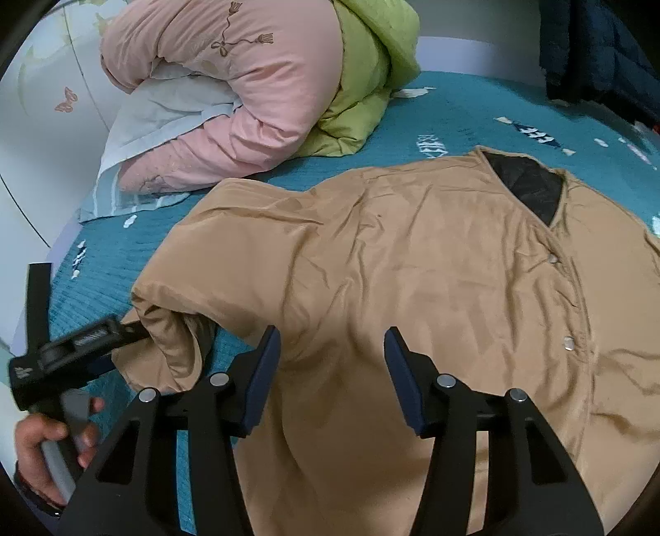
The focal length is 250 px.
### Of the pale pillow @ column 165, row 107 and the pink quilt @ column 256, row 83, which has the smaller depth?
pink quilt

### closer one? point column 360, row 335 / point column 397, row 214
point column 360, row 335

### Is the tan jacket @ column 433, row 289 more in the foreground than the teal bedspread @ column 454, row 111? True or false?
True

